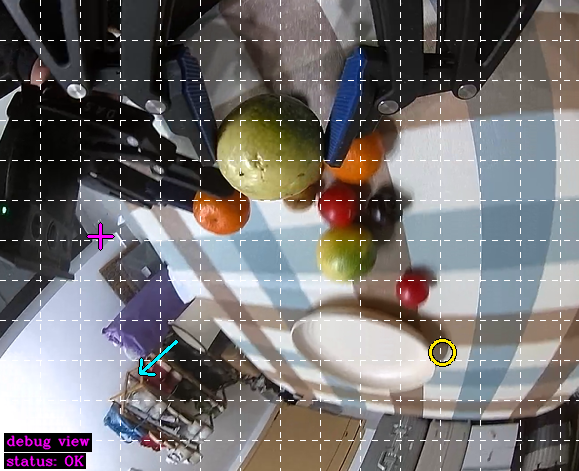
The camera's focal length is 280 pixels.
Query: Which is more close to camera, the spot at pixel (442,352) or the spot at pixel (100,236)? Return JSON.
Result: {"answer": "spot at pixel (442,352)"}
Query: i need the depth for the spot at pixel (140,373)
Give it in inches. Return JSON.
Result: {"answer_in": 51.7}
